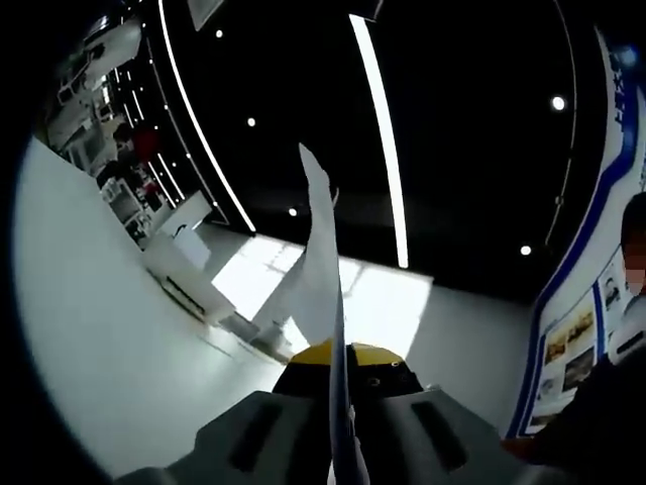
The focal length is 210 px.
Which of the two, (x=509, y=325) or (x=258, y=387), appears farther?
(x=509, y=325)

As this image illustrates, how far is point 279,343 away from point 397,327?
57.19 inches

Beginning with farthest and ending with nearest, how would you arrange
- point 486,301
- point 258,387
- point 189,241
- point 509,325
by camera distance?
point 486,301
point 509,325
point 189,241
point 258,387

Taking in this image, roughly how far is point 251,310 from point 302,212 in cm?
189.1

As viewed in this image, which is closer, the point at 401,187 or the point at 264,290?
the point at 401,187

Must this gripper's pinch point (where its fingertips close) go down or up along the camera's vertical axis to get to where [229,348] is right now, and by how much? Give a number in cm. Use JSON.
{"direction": "down", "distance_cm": 30.7}

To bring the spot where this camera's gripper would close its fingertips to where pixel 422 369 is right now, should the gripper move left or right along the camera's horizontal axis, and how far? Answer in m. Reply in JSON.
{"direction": "right", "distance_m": 0.914}

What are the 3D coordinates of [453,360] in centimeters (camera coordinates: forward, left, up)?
(190.4, -128.1, -133.4)

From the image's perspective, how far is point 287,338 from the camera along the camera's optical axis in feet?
7.729

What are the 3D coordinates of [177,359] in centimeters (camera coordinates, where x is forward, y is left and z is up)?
(19.1, 22.3, -15.8)

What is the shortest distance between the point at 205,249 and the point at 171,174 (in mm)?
6317

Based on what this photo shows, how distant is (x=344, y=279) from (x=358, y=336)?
99.8cm

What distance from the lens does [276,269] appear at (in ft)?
12.352

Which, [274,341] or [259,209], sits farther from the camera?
[259,209]

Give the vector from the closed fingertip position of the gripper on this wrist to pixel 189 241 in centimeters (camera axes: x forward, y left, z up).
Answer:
(69.7, 71.7, 5.4)

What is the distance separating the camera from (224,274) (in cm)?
401.5

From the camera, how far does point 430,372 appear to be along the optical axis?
1.897m

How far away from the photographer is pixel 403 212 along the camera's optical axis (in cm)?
213.9

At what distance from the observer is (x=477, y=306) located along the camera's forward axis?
7.461 feet

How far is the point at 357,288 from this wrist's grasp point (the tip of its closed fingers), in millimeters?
3010

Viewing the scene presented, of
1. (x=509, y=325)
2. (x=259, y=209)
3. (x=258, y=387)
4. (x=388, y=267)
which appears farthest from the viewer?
(x=259, y=209)

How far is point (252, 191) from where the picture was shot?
3.868 meters

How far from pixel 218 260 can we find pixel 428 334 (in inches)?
181.05

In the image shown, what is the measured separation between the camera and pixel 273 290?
11.147 ft

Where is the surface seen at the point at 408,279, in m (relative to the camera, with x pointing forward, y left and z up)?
(2.939, -0.970, -0.527)

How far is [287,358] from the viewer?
223.8cm

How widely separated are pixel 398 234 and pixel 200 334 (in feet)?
7.374
